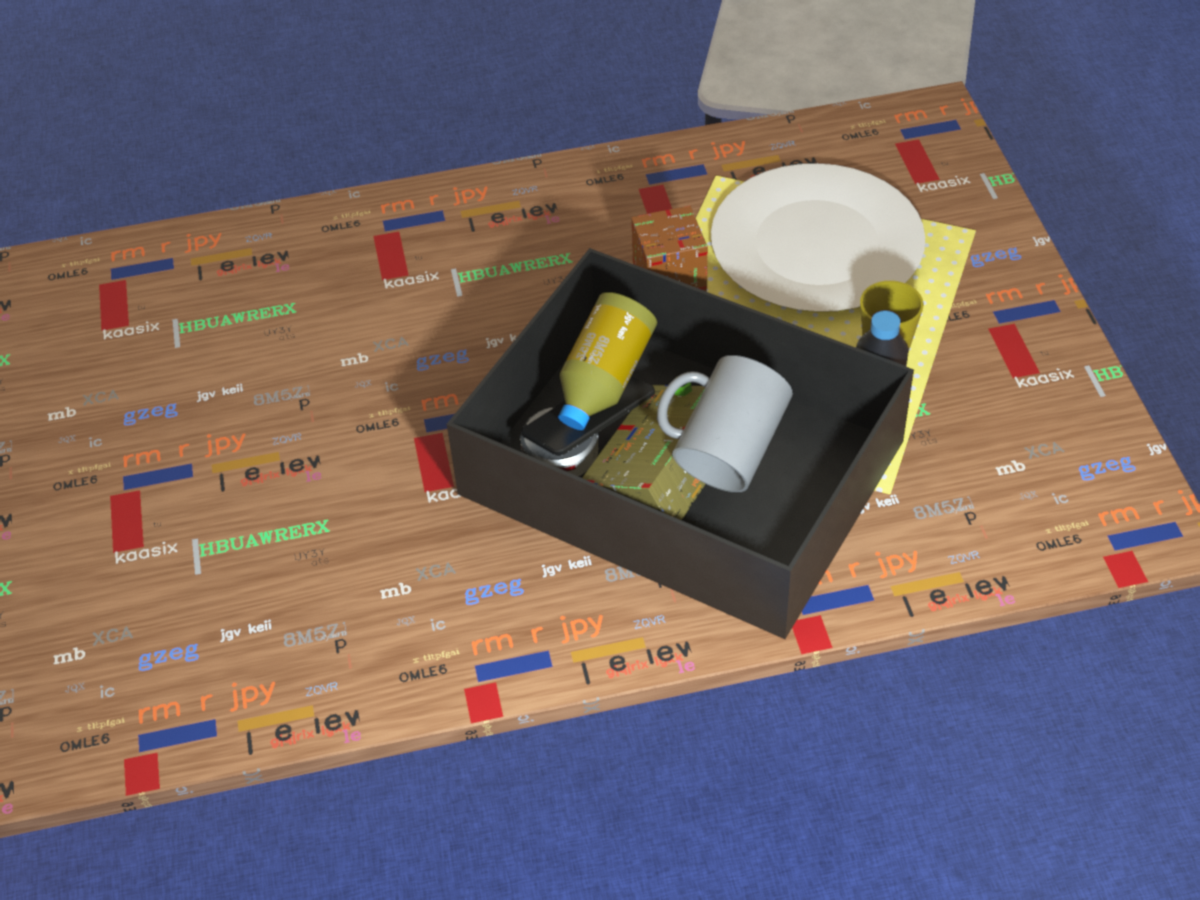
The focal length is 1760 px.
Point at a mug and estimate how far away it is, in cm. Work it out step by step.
Position in the image: (728, 421)
Edge pixels: (689, 473), (745, 358)
Span in pixels = sqrt((745 - 689)^2 + (473 - 358)^2) = 128 px
Real span ≈ 13.7 cm
Distance = focal length * real span / span in pixels = 1760 * 13.7 / 128 = 188.4 cm
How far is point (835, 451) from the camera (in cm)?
195.7
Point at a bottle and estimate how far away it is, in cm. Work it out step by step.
Position in the image: (604, 357)
Edge pixels: (570, 425), (632, 300)
Span in pixels = sqrt((632 - 570)^2 + (425 - 300)^2) = 140 px
Real span ≈ 15.2 cm
Distance = focal length * real span / span in pixels = 1760 * 15.2 / 140 = 191.1 cm
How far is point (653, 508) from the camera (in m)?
1.827
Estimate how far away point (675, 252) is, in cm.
199.0
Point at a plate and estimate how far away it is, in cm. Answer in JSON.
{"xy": [816, 236], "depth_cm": 217.5}
